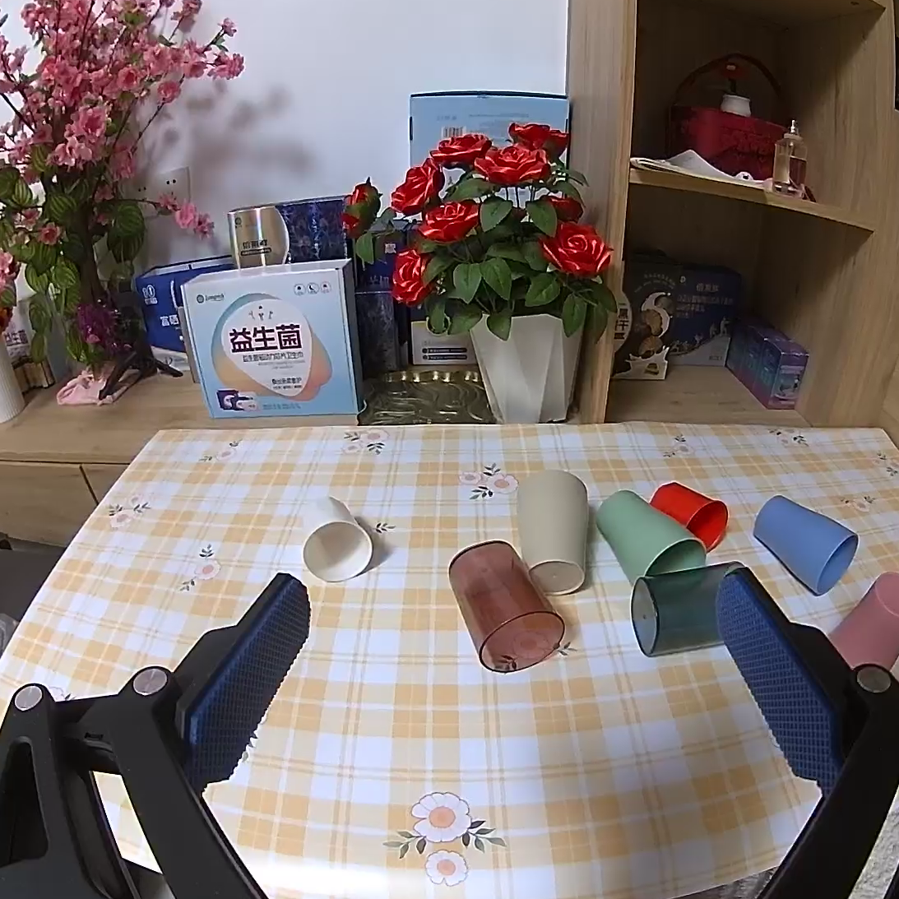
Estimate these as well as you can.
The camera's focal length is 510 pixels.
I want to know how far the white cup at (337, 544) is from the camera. about 44.5 cm
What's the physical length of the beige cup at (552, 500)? about 12.0 cm
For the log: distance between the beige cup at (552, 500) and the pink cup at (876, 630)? about 31.1 cm
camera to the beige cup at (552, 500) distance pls about 46.6 cm
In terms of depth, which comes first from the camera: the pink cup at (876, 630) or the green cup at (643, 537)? the pink cup
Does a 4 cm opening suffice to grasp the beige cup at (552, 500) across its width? no
